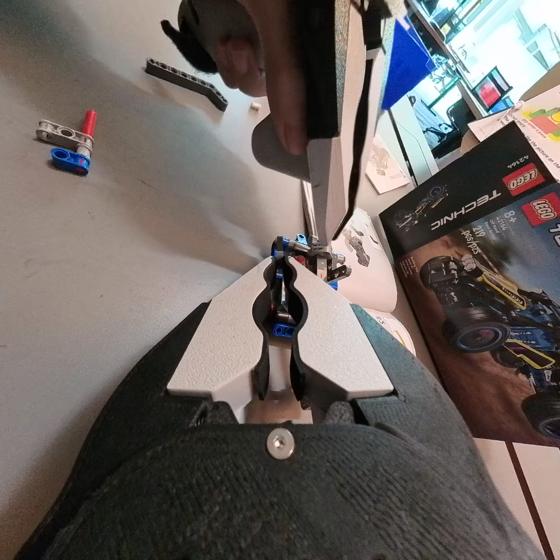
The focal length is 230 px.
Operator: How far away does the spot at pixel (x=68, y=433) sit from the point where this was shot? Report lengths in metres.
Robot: around 0.094 metres
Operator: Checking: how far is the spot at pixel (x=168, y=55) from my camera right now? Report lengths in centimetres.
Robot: around 21.0 centimetres
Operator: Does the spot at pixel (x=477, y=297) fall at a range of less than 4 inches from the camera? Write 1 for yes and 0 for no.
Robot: 0
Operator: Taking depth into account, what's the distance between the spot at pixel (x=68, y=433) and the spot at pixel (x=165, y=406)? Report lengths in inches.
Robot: around 2.8 inches
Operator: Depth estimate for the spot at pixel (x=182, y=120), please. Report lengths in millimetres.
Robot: around 191 millimetres
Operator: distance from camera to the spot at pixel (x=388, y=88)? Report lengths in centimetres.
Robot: around 47.8 centimetres
